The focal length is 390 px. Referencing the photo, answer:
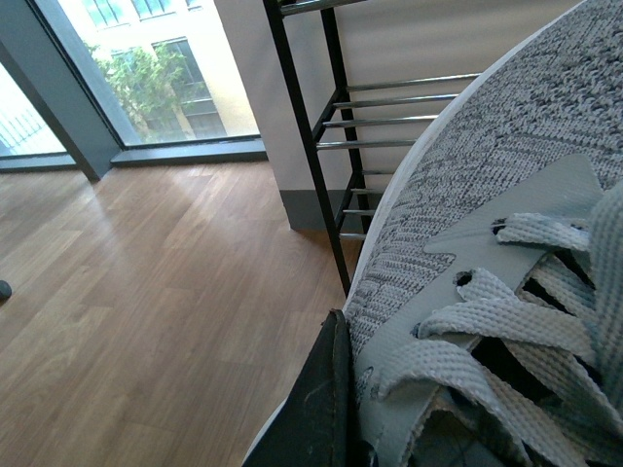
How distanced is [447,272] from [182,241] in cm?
104.4

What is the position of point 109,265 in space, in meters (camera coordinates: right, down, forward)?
(-0.551, 0.071, 1.056)

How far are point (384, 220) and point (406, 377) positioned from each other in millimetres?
54

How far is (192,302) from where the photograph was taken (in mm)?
859

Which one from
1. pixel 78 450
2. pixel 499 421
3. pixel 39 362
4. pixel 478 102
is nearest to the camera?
pixel 499 421

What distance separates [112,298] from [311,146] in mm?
697

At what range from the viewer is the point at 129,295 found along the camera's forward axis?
93.2 cm

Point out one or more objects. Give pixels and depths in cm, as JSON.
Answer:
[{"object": "grey knit sneaker", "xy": [506, 165], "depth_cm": 9.2}]

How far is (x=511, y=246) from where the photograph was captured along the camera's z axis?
7.4 centimetres

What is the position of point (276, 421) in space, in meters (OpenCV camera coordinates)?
(-0.006, 0.031, 0.065)

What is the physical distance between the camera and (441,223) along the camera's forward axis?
9.2 cm

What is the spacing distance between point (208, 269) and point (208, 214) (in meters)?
0.248

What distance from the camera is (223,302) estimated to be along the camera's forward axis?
83.3 centimetres

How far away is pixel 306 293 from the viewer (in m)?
0.792

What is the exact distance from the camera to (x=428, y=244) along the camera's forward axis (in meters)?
0.088

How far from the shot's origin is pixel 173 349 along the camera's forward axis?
76.7 centimetres

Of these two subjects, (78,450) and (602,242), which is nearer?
(602,242)

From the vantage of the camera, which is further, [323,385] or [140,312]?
[140,312]
